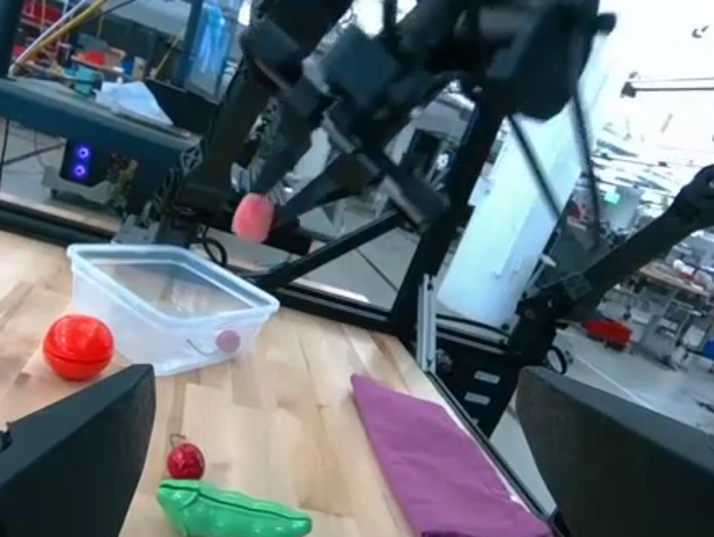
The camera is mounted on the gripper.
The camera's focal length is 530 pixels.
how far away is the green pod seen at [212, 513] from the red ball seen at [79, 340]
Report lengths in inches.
about 8 in
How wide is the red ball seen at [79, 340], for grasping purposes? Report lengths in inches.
about 2 in
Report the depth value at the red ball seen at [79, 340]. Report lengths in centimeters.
about 43 cm
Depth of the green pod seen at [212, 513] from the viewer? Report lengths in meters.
about 0.32 m
